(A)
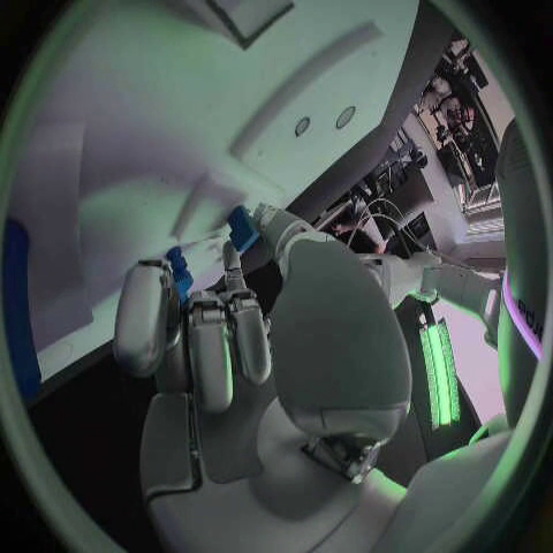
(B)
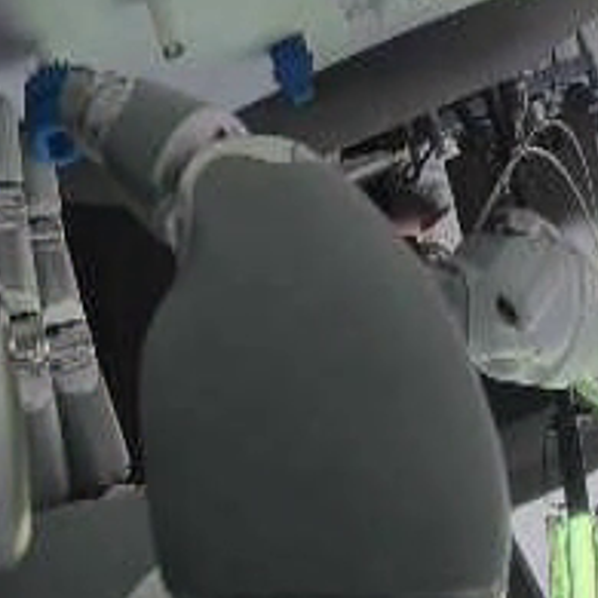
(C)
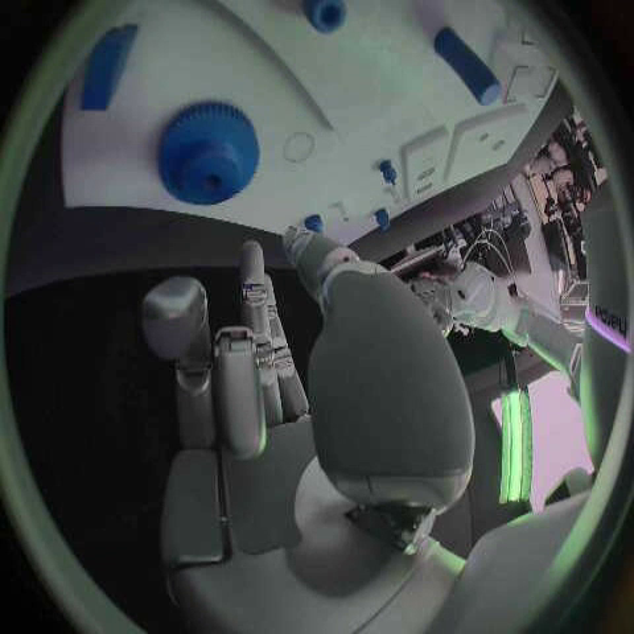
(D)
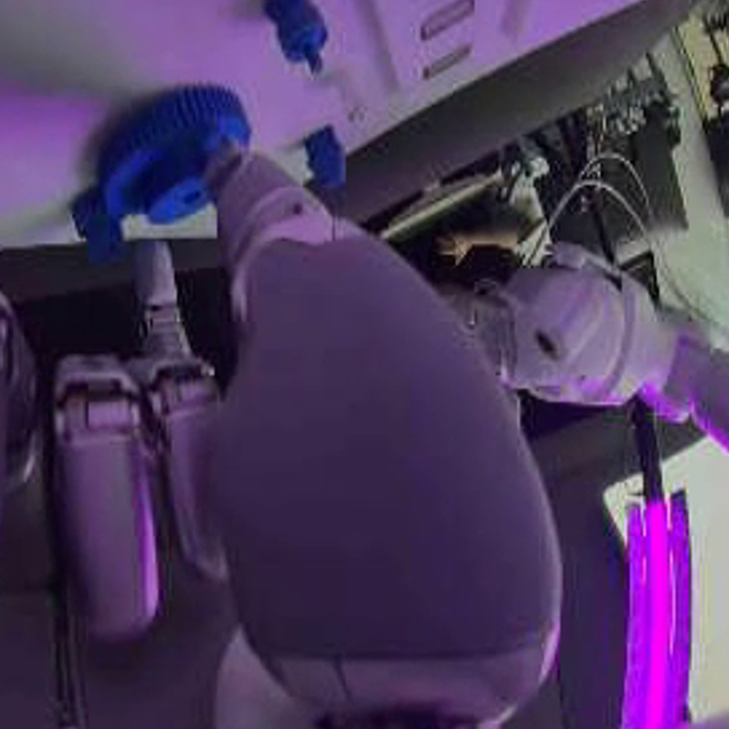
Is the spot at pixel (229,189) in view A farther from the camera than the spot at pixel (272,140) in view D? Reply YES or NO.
NO
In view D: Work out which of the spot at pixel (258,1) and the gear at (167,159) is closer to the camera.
the spot at pixel (258,1)
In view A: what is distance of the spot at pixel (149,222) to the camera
7.2 cm
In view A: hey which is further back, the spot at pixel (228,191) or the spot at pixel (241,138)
the spot at pixel (228,191)
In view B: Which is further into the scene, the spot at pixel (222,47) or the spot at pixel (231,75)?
the spot at pixel (231,75)
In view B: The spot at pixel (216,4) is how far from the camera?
13.6 cm
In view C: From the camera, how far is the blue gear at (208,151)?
6.4 cm
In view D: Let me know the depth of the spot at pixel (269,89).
11.8 cm
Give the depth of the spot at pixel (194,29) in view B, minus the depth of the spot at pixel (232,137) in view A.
7.5 cm
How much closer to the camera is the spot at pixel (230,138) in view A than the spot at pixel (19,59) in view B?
3.4 cm
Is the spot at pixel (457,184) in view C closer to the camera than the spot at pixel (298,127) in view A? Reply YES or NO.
NO
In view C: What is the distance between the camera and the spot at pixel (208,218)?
13.9 cm
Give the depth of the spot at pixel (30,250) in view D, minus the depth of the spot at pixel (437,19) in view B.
-12.8 cm
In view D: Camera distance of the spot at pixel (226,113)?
10.0 cm
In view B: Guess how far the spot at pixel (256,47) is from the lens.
18.4 cm
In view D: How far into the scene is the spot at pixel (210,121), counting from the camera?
9.6 cm
